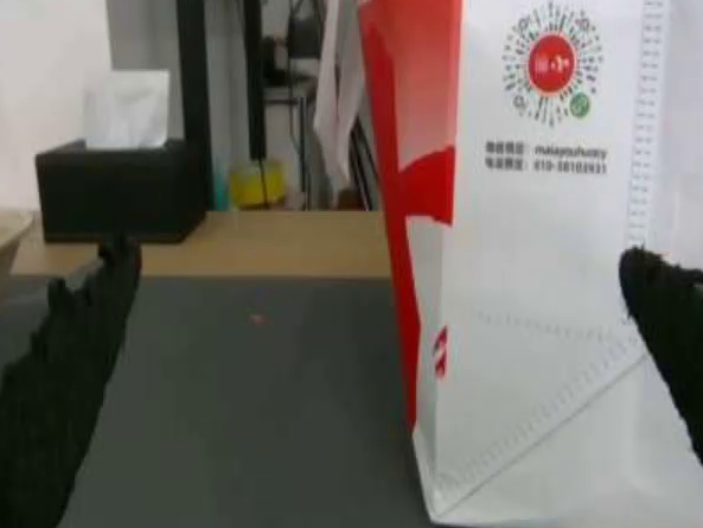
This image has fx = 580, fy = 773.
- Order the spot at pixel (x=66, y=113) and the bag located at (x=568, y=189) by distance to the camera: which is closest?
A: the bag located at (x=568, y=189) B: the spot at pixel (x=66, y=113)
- A
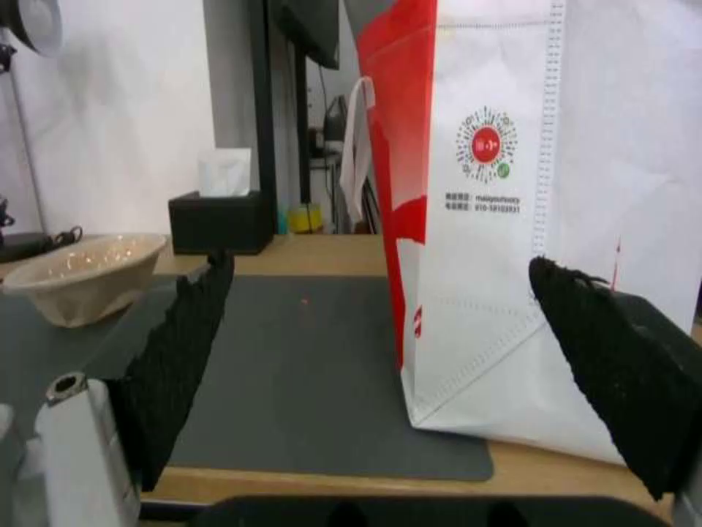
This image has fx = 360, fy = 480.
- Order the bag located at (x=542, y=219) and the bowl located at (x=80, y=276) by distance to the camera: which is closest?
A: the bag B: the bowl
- A
